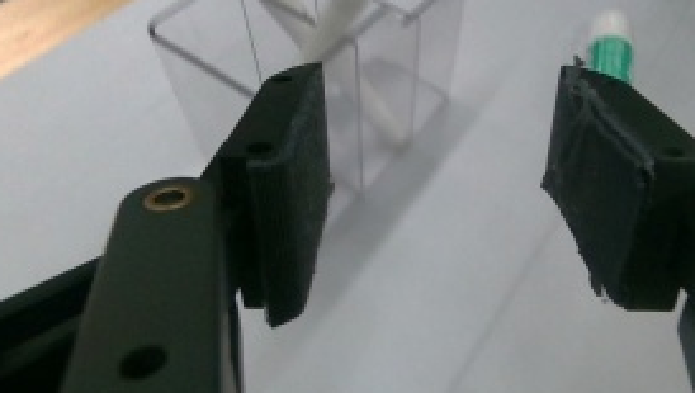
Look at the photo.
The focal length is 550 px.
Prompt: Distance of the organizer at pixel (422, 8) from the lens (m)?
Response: 0.217 m

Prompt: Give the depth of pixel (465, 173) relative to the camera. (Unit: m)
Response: 0.275 m

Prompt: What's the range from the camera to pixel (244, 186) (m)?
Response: 0.085 m

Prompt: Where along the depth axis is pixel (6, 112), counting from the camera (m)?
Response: 0.314 m

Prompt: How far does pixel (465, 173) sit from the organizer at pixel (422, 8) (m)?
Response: 0.092 m

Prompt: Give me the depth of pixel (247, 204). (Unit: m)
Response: 0.086 m

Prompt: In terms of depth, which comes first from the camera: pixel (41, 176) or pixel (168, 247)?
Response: pixel (168, 247)

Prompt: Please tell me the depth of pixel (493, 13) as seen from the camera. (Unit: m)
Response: 0.346 m

